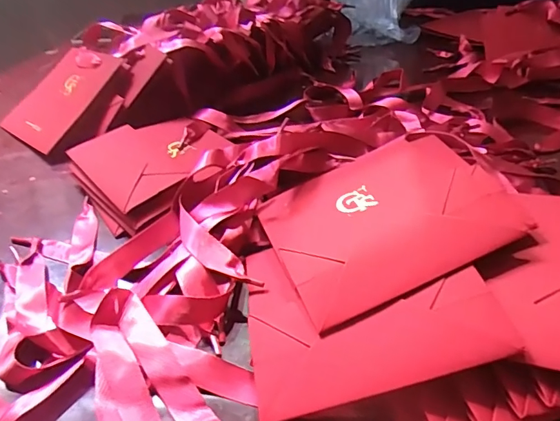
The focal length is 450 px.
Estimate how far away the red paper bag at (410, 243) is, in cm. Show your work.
Opposite edges: (290, 279), (499, 180)
Physical span ≈ 16.3 cm
Span in pixels = sqrt((499 - 290)^2 + (279 - 180)^2) = 231 px
Depth = focal length * physical span / span in pixels = 450 * 16.3 / 231 = 31.8 cm
